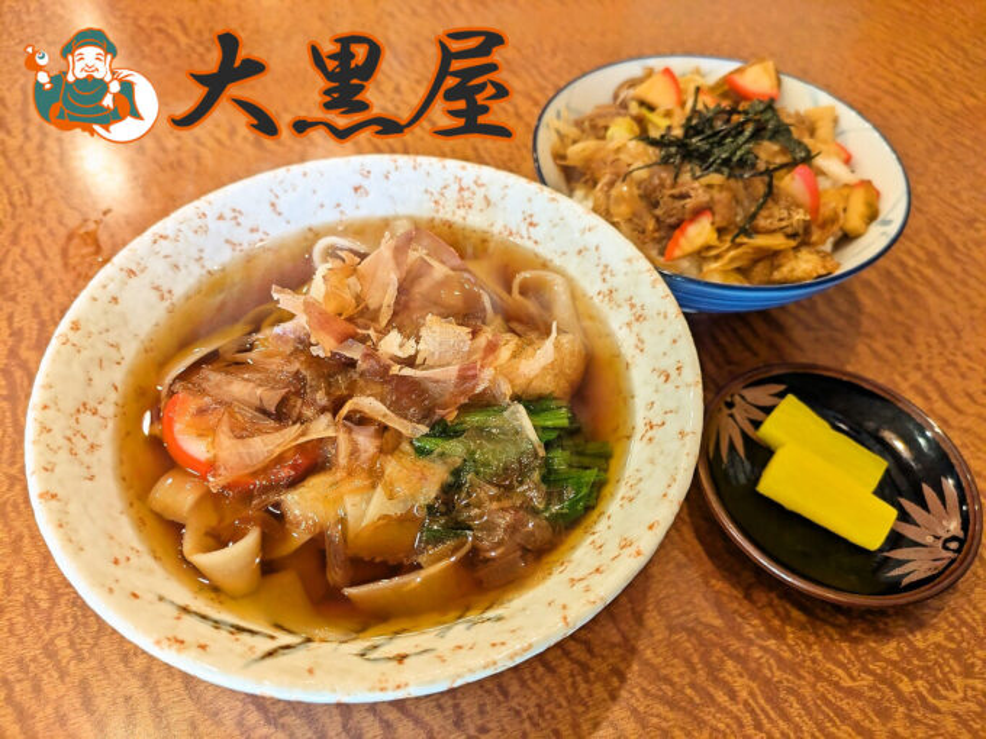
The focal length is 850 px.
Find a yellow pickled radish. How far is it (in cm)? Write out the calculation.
Position in the image: (827, 496)
Edges: (767, 462), (889, 532)
Span in pixels = √((889 − 767)² + (532 − 462)²) = 141 px
True span ≈ 4.6 cm
Distance from the camera = focal length × true span / span in pixels = 850 × 4.6 / 141 = 27.7 cm
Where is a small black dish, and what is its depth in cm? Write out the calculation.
Position in the image: (905, 486)
Edges: (708, 416), (972, 558)
Span in pixels = √((972 − 708)² + (558 − 416)²) = 300 px
True span ≈ 10.1 cm
Distance from the camera = focal length × true span / span in pixels = 850 × 10.1 / 300 = 28.6 cm
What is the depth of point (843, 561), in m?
0.28
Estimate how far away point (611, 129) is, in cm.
38.2
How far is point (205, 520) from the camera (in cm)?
26.6
